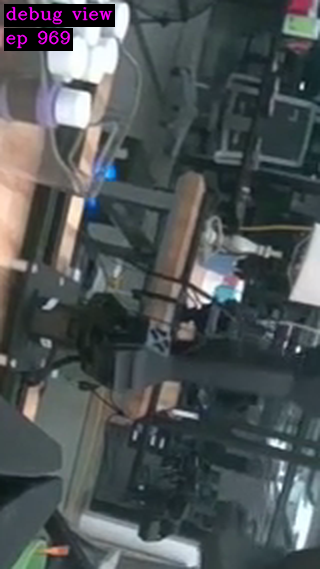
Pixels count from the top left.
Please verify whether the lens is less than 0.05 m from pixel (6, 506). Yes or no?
No.
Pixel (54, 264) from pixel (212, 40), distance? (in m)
The straight-line distance between pixel (54, 264) and pixel (212, 40) is 3.758 m.
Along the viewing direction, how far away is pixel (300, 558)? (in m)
Seen from the camera, pixel (300, 558) lies at a depth of 0.521 m.
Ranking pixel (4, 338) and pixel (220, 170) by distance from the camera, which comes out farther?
Between pixel (4, 338) and pixel (220, 170), the greater distance from the camera belongs to pixel (220, 170).
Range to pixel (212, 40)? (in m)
The depth of pixel (212, 40) is 4.285 m.
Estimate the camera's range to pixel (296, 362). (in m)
Pixel (296, 362) sits 0.712 m from the camera.
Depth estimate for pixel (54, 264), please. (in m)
The distance between the camera and pixel (54, 264) comes out to 0.827 m.
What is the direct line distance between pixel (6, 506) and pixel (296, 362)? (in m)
The estimated distance from pixel (296, 362) to pixel (6, 506) is 0.658 m.
